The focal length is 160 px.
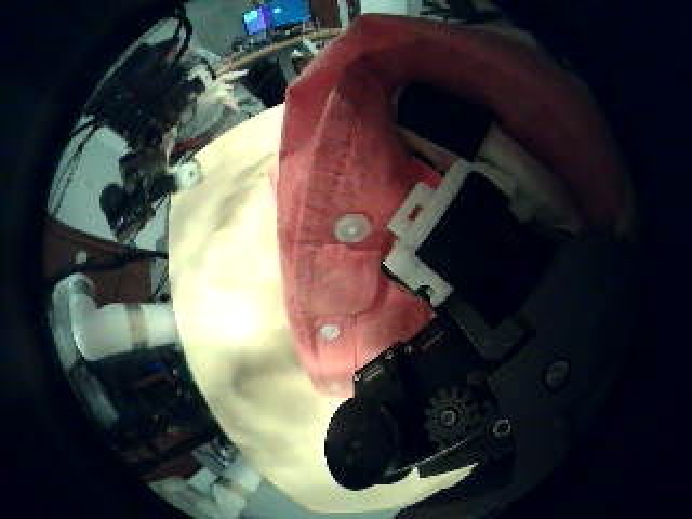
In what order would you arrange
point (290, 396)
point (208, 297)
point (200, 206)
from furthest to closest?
1. point (200, 206)
2. point (208, 297)
3. point (290, 396)

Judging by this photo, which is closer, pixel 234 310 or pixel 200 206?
pixel 234 310

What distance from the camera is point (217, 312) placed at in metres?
0.225

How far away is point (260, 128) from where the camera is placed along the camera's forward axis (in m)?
0.285

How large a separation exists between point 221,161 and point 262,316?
348mm

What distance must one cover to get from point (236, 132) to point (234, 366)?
1.656 ft

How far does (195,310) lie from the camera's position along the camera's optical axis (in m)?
0.232

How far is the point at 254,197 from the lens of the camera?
0.250m

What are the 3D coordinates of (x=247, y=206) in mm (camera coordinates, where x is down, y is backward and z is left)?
(-84, -249, 159)

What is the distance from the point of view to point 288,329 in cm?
20.9

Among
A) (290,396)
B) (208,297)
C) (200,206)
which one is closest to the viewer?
(290,396)

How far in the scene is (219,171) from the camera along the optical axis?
277 mm

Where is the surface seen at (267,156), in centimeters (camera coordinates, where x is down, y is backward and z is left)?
(-18.8, -26.4, 14.0)

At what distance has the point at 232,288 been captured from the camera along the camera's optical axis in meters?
0.228

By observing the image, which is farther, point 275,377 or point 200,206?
point 200,206

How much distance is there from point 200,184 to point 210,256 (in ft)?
0.630

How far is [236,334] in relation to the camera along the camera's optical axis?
0.216m

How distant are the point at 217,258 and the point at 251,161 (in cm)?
19.7

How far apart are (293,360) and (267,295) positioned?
0.330 ft

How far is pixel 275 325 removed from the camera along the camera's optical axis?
0.212 meters

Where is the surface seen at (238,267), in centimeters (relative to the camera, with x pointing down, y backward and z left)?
(1.9, -23.2, 16.2)

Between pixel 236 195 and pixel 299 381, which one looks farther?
pixel 236 195

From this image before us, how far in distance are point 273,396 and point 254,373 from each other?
0.163 ft
